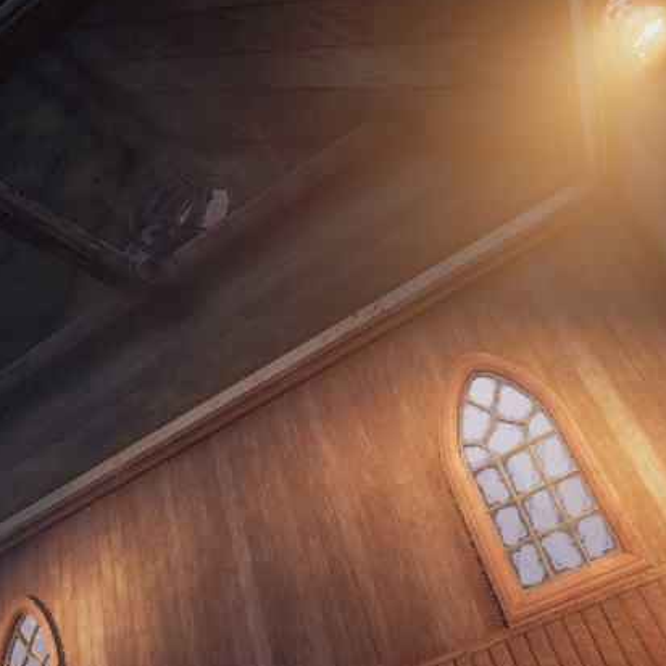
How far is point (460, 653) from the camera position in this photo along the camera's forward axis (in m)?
3.84

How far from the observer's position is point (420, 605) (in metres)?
4.17

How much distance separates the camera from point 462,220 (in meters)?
5.43

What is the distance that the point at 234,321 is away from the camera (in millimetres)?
6559

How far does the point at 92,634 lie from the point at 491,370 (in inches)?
204

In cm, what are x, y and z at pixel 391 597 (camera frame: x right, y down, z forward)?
(52, 232, 432)

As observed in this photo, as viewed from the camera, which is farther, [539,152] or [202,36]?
[202,36]

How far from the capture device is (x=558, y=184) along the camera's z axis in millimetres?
5011

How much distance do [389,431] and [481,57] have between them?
3.40 meters

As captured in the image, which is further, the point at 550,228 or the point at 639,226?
the point at 550,228

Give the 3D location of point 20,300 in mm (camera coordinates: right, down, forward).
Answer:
(-4357, -411, 8044)

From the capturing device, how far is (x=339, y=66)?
17.5 ft

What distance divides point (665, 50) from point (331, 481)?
4.19m

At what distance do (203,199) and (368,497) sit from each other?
5.09 meters

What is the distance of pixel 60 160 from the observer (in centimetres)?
806

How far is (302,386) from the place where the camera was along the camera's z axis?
5.63m

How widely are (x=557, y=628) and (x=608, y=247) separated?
3.25m

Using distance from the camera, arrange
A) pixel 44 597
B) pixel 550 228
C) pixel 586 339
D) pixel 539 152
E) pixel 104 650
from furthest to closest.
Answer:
pixel 44 597, pixel 104 650, pixel 539 152, pixel 550 228, pixel 586 339

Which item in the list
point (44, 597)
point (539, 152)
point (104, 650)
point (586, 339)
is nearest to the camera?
point (586, 339)

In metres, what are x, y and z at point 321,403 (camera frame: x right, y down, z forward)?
(-0.09, 0.76, 5.43)

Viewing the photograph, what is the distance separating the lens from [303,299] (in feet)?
20.1

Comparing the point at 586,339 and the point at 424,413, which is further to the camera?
the point at 424,413

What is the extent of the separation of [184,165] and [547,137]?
5.44m
